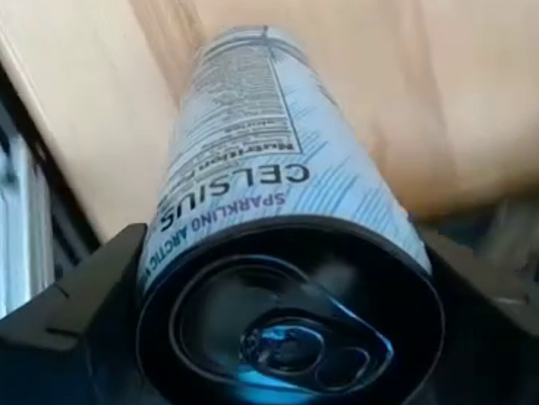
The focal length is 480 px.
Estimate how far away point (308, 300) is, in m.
0.08
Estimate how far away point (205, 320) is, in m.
0.08
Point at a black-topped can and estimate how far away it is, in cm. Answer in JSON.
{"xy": [292, 317], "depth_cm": 8.1}
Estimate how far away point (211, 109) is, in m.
0.12
